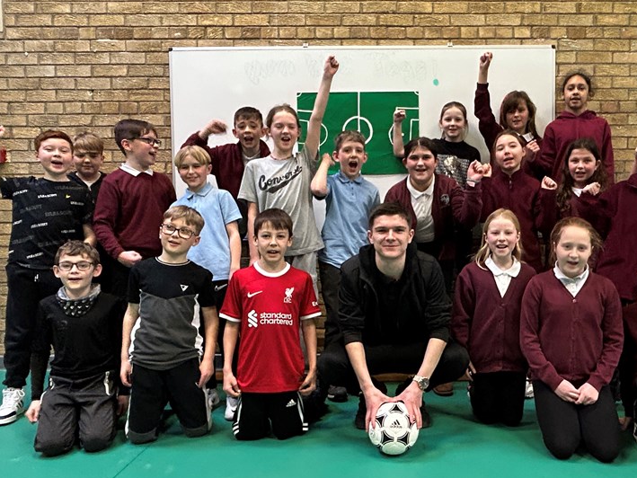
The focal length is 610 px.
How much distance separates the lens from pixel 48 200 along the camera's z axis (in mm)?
3929

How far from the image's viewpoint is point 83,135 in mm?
4487

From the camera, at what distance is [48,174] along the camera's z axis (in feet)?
13.0

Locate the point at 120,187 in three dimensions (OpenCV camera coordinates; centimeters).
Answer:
(-121, -32, 399)

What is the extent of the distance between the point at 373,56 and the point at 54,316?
9.55ft

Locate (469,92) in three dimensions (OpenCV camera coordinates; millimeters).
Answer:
(1189, -1148, 4704)

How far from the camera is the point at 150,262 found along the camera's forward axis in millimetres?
3490

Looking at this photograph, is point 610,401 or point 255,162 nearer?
point 610,401

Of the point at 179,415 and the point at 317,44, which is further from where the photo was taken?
the point at 317,44

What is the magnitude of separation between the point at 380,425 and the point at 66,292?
187 cm

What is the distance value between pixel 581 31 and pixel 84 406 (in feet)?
14.2

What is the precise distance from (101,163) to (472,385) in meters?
2.94

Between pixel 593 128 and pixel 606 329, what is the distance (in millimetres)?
1712

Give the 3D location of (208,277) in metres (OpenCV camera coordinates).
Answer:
(-0.60, 0.22, 3.51)

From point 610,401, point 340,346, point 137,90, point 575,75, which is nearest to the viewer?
point 610,401

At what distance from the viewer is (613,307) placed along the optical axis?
303 centimetres

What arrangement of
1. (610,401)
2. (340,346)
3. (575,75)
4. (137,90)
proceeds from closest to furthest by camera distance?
(610,401) → (340,346) → (575,75) → (137,90)

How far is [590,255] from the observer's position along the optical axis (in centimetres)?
329

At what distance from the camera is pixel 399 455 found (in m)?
2.98

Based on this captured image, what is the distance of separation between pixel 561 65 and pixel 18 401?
4.47 metres

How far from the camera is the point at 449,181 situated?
13.1 ft

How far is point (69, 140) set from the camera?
3904 mm

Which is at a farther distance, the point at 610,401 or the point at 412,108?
the point at 412,108
